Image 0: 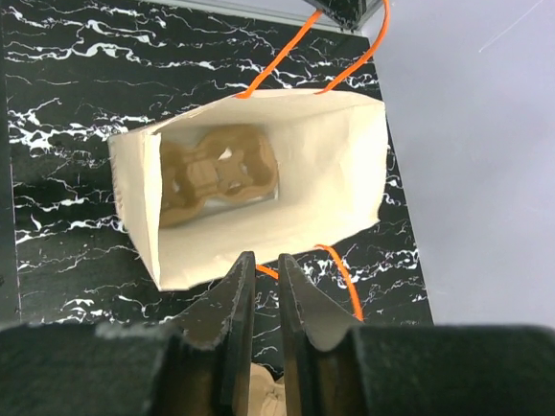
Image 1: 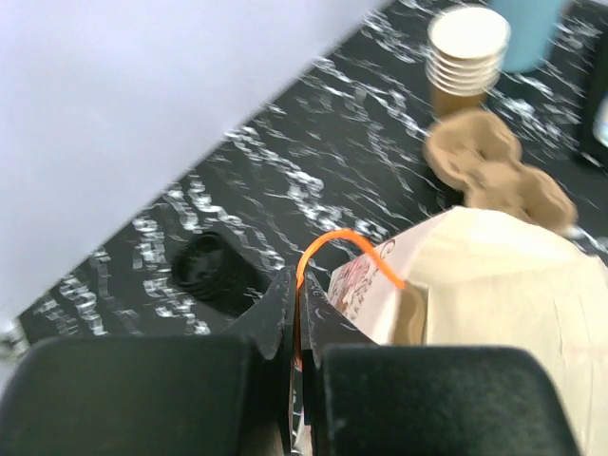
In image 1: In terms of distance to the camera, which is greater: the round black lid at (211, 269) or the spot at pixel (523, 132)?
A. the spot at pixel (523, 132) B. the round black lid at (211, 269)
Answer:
A. the spot at pixel (523, 132)
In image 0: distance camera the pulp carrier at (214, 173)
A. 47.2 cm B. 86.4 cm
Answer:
A. 47.2 cm
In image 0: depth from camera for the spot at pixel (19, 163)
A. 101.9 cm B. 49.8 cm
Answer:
B. 49.8 cm
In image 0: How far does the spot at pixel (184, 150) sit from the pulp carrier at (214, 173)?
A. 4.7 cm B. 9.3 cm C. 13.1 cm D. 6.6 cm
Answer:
A. 4.7 cm
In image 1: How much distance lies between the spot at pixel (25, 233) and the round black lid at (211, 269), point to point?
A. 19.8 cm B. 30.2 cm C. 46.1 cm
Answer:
B. 30.2 cm
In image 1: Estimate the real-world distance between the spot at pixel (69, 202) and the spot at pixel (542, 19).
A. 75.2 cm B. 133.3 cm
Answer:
A. 75.2 cm
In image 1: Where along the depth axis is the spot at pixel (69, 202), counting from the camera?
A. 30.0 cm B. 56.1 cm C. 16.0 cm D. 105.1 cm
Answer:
B. 56.1 cm
